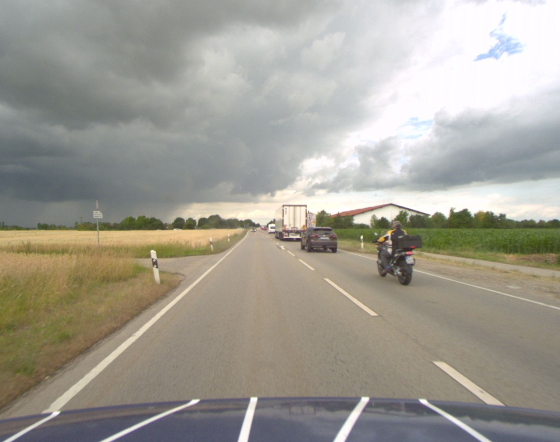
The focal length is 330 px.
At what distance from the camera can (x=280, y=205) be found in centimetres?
3473

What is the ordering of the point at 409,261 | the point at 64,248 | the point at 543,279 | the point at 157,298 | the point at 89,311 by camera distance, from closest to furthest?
the point at 89,311 → the point at 157,298 → the point at 409,261 → the point at 543,279 → the point at 64,248

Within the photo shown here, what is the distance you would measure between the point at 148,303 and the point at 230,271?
5.82m

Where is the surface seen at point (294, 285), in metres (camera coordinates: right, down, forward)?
(0.34, 1.82, 9.22)

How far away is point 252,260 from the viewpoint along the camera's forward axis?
54.3 ft

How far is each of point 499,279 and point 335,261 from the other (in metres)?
6.57

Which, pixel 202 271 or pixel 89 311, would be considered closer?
pixel 89 311

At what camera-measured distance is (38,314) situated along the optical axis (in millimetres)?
5641

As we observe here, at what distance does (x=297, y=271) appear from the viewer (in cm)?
1228

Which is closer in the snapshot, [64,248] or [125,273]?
[125,273]

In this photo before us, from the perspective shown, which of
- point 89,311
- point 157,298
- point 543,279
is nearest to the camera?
point 89,311

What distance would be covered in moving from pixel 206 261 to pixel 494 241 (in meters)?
18.3

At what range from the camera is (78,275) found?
869 centimetres

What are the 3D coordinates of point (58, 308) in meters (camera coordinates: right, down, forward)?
(-4.52, 1.78, 6.27)

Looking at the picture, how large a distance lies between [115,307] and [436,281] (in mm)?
9101

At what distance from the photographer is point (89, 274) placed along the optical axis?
28.5 ft

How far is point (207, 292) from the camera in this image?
333 inches

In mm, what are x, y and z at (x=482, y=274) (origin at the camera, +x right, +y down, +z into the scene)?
(6918, 1877, 11961)

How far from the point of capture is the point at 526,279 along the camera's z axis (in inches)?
427

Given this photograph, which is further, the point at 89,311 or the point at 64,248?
the point at 64,248

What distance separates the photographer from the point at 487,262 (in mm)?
18269

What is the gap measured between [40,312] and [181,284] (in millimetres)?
4349

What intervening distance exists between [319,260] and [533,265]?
10.0m
